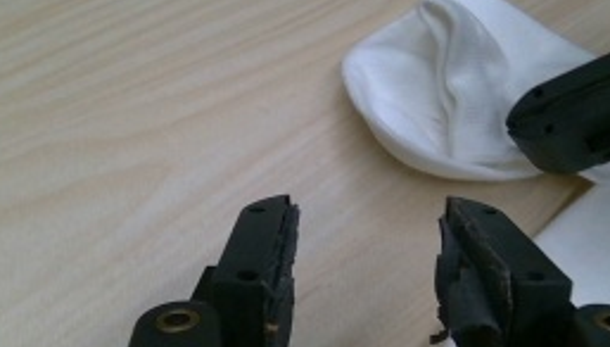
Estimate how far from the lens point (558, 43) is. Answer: 19 centimetres
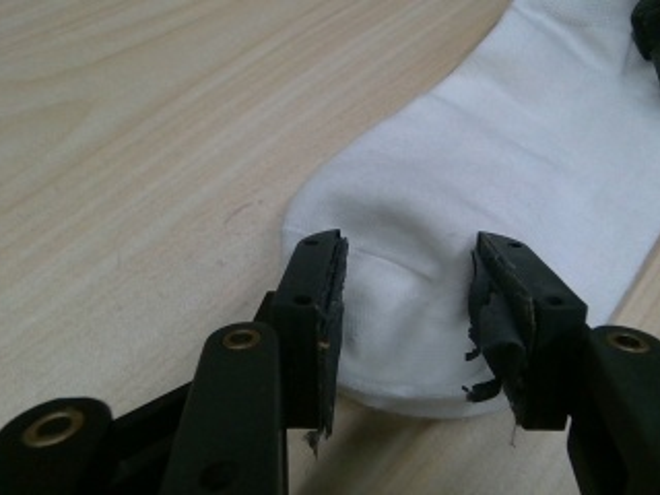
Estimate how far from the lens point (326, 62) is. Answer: 15 centimetres
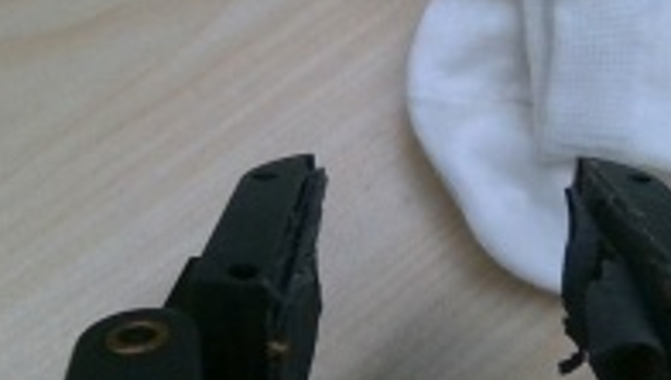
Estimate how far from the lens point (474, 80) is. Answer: 15 centimetres
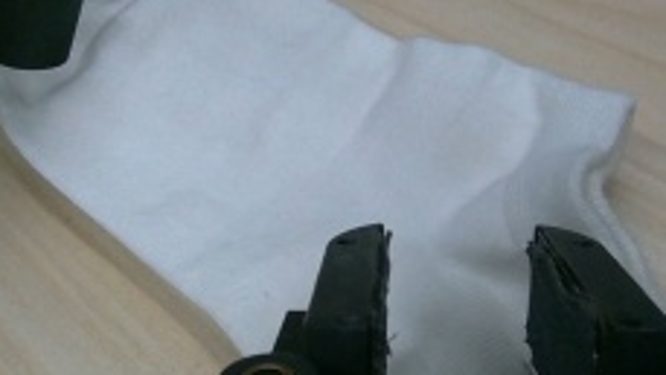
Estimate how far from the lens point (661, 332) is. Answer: 6 centimetres
